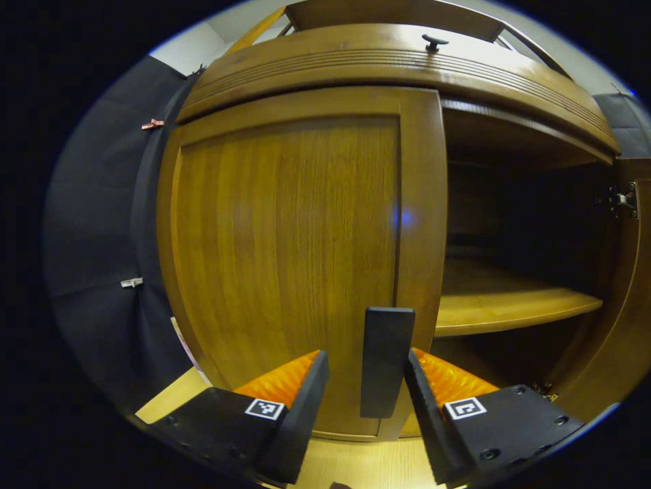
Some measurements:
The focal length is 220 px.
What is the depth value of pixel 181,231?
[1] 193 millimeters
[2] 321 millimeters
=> [1] 193 millimeters
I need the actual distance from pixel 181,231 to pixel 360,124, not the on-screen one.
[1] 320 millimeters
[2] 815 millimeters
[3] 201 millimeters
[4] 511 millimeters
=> [3] 201 millimeters
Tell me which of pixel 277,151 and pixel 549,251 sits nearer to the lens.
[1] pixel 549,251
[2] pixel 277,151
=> [2] pixel 277,151
